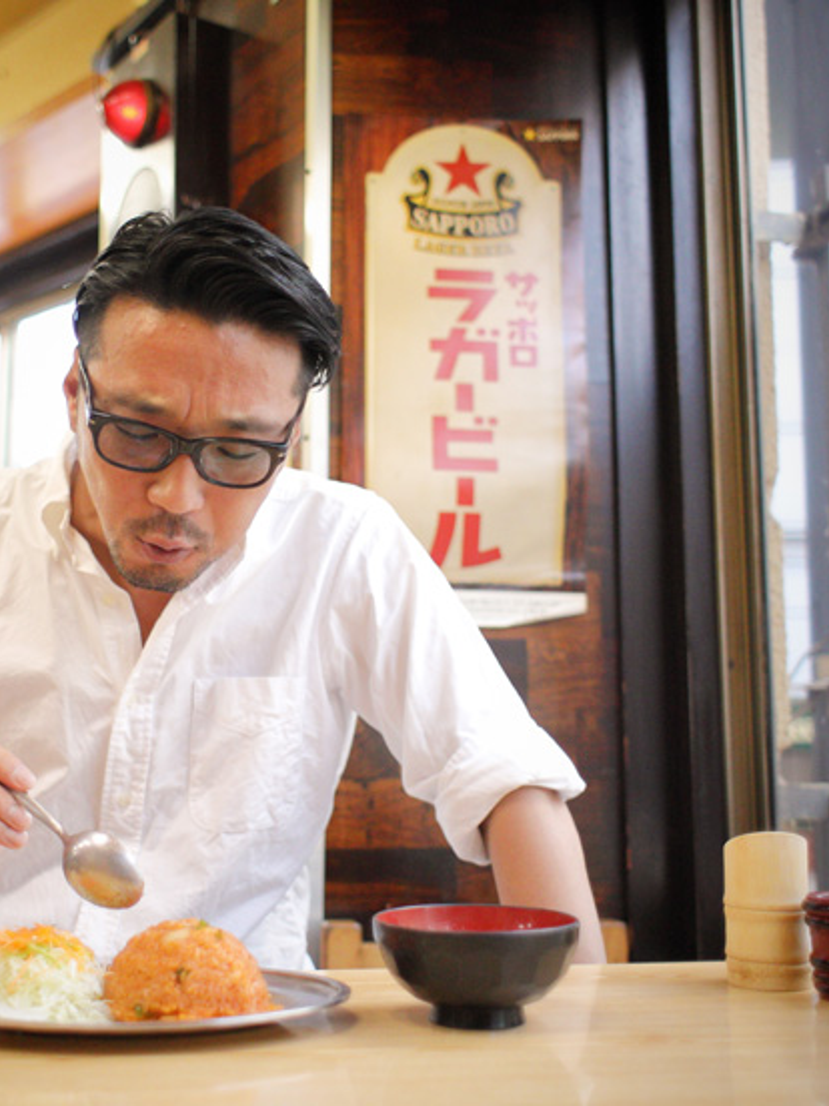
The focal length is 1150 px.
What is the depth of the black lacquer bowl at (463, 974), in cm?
84.3
